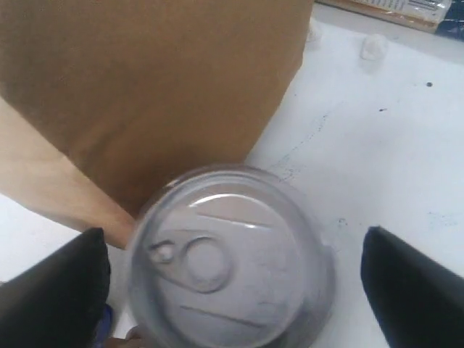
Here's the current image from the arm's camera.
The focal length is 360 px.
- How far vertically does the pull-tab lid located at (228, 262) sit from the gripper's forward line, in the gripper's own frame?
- Around 0.5cm down, I think.
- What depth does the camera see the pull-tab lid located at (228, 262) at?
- Looks like 12.3cm.
